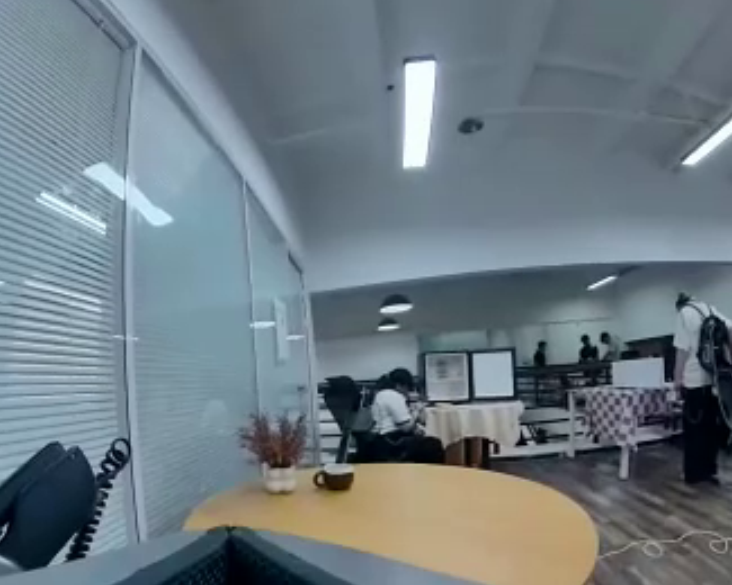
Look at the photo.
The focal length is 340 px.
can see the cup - Yes.
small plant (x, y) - (280, 451)
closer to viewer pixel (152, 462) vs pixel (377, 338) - Pixel (152, 462).
